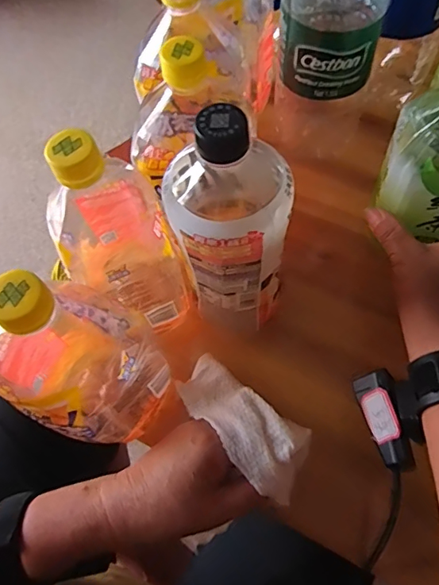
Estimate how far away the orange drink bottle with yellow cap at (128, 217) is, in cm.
36.7
